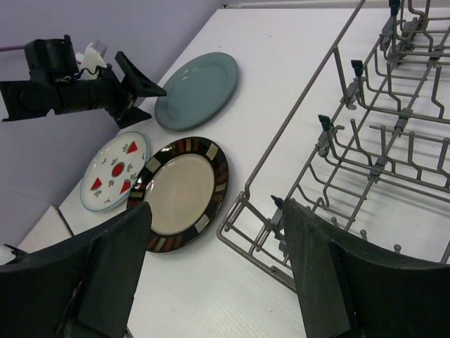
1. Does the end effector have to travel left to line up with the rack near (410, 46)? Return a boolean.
false
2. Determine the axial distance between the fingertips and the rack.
0.304 meters
